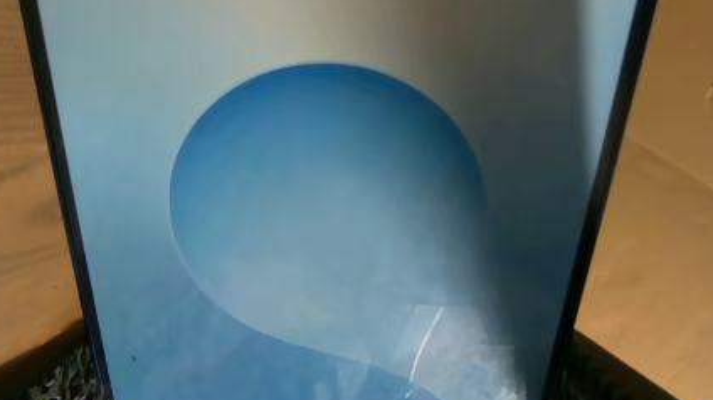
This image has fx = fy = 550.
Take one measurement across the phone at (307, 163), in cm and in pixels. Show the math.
Physical size ≈ 7.9 cm
Edges: (54, 163), (612, 163)
Size in the image = 612 - 54 = 558 px
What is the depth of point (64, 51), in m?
0.072
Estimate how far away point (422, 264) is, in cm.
8.3
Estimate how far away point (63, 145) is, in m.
0.077
